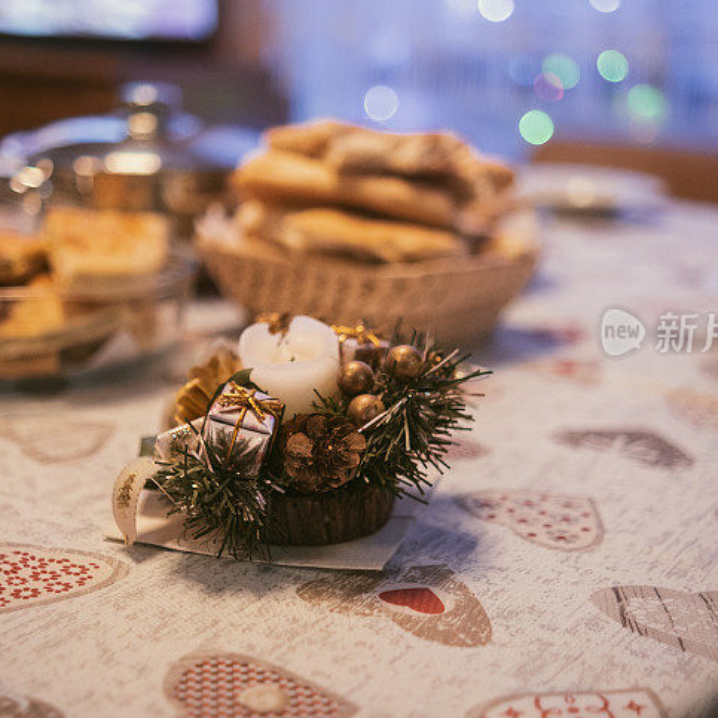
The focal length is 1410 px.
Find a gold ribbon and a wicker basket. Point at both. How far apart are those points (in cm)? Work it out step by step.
Gold ribbon: pixel (246, 406), depth ~ 59.4 cm
Wicker basket: pixel (372, 287), depth ~ 86.1 cm
Gap in the image plane ~ 8.4 cm
Depth gap = 86.1 - 59.4 = 26.7 cm
Straight-line distance = sqrt(gap in the image plane**2 + depth gap**2) = sqrt(8.4**2 + 26.7**2) = 28.0 cm
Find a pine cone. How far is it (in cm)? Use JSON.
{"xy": [321, 452], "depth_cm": 59.0}
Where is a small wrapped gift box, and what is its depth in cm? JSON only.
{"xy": [241, 428], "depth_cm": 58.6}
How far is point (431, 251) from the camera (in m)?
0.89
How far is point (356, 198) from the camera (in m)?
0.94
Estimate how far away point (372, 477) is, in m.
0.61
